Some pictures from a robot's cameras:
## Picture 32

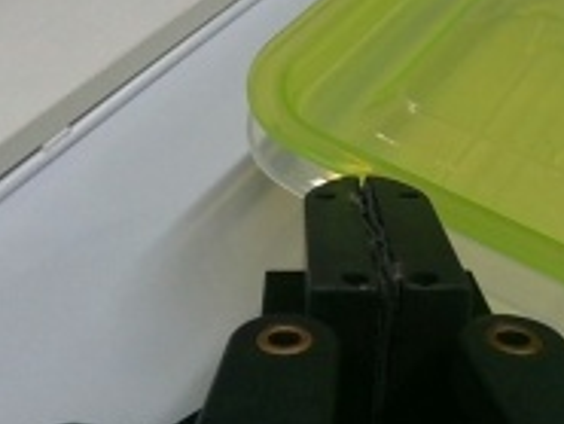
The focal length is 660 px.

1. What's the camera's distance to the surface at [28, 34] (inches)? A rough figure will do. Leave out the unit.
8
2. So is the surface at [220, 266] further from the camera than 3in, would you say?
Yes
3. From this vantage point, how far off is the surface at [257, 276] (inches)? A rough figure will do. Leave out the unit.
6
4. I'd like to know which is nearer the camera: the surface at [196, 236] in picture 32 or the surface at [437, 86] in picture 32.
surface at [196, 236] in picture 32
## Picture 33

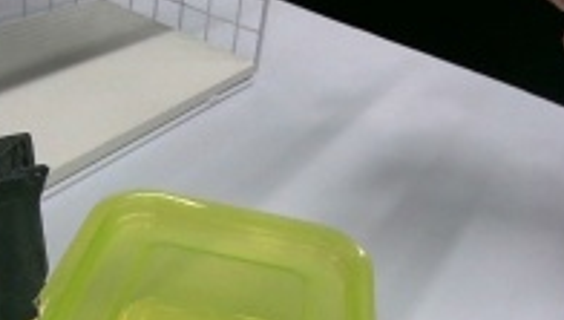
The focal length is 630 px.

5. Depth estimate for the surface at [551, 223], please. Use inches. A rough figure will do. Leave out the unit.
15
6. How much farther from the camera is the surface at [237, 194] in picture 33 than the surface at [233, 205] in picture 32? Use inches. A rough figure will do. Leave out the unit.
7
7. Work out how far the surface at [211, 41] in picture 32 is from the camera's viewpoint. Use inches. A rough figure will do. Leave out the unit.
9
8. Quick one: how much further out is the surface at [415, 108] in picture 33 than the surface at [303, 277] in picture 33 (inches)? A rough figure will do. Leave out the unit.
8
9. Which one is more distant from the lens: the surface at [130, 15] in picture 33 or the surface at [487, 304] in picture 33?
surface at [130, 15] in picture 33
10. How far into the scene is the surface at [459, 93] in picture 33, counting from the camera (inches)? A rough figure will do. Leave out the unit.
20
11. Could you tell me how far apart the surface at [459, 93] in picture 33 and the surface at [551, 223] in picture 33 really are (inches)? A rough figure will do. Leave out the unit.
7
